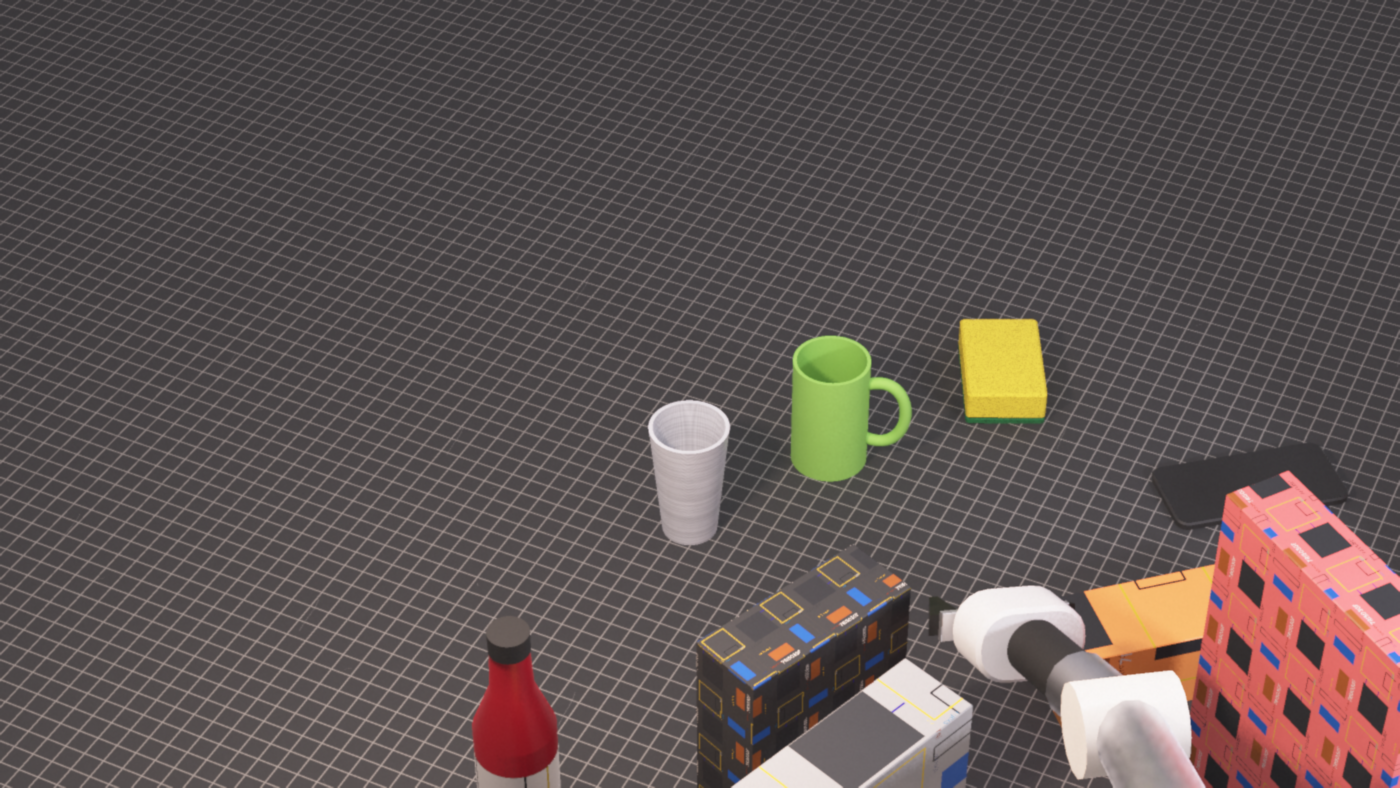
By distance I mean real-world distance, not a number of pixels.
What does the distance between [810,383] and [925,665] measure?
0.859 ft

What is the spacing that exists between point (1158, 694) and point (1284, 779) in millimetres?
242

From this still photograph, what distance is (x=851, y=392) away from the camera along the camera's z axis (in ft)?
7.35

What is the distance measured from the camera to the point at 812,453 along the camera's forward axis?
2.28 m

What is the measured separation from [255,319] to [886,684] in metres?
0.96

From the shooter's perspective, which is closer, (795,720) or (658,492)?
(795,720)

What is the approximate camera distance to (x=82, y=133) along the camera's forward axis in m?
2.70

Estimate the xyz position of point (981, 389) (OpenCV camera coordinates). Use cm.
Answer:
(24.5, -0.4, 233.9)

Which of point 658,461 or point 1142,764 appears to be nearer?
point 1142,764

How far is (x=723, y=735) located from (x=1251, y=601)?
15.02 inches

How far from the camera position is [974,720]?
2.09m

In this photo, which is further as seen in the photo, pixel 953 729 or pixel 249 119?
pixel 249 119

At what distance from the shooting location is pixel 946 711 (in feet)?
5.55

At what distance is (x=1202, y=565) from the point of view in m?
2.22

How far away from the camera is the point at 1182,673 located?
81.82 inches

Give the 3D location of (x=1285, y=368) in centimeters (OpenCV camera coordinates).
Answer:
(52.5, -2.3, 241.2)

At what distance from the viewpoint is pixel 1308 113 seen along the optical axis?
2719 mm

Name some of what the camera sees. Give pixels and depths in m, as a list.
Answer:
- box (795, 662): 1.856 m
- bottle (514, 716): 1.866 m
